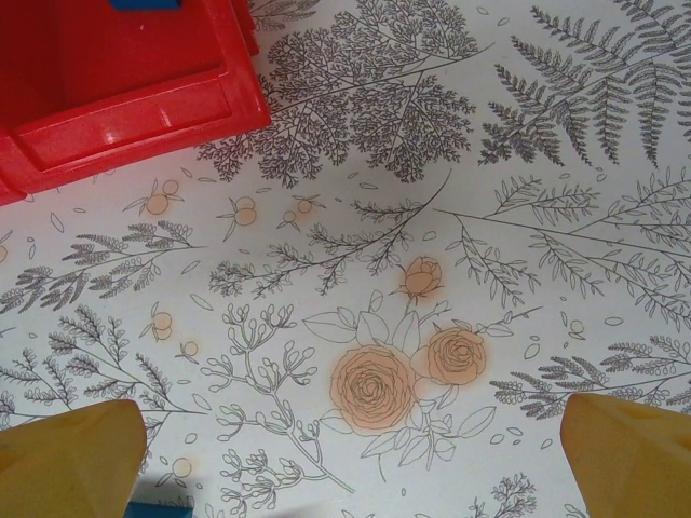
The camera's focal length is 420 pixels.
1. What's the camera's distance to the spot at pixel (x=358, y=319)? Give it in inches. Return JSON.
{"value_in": 7.9}
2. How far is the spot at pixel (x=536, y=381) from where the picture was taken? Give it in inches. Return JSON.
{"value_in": 7.5}
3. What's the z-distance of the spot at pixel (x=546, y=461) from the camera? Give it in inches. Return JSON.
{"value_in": 7.3}
